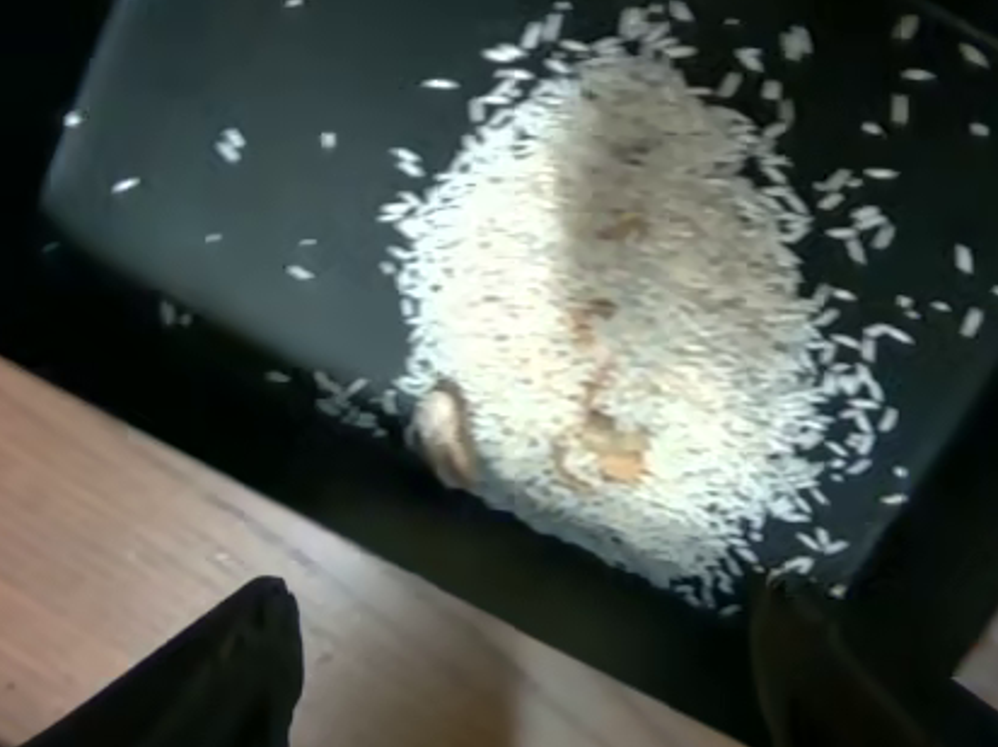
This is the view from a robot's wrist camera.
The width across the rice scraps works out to 11 cm.
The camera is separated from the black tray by 20 cm.
